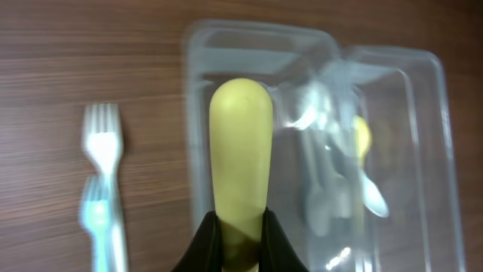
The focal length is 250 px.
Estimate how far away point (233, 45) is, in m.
0.21
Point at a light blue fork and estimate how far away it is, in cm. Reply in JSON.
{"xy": [94, 214], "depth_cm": 22.5}
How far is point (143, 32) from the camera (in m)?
0.25
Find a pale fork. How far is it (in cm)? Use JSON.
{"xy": [103, 133], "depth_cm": 22.8}
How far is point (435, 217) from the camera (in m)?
0.39
